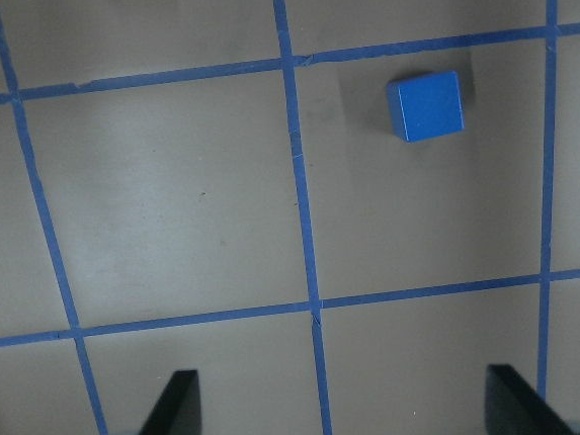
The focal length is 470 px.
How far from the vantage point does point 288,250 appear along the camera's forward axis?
46.4cm

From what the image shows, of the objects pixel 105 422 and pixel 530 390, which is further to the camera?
pixel 105 422

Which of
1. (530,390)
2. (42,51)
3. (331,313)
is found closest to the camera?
(530,390)

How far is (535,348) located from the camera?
0.50 m

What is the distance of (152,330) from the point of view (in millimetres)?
489

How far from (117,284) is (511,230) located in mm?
393

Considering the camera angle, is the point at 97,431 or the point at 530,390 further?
the point at 97,431

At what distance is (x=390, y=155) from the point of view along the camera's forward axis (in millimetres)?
437

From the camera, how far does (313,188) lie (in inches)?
17.56

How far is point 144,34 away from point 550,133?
378mm

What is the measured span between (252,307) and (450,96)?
274 millimetres

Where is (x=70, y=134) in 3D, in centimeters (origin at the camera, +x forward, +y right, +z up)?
(43.2, -19.9, 7.6)

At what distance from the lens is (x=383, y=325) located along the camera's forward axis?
0.49 m

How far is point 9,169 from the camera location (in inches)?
17.35

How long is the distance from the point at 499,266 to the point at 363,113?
0.683ft

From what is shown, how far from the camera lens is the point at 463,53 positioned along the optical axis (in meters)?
0.41

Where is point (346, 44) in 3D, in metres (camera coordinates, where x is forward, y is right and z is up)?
(0.409, 0.050, 0.152)

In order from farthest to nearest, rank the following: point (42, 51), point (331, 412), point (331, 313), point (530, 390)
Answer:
point (331, 412) > point (331, 313) > point (42, 51) > point (530, 390)

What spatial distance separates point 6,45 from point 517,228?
0.50 m

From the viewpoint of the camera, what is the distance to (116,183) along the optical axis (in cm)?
44.5

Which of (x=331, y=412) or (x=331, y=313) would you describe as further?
(x=331, y=412)

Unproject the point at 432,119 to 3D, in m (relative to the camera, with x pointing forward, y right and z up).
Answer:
(0.378, 0.116, 0.079)

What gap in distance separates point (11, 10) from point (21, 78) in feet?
0.18
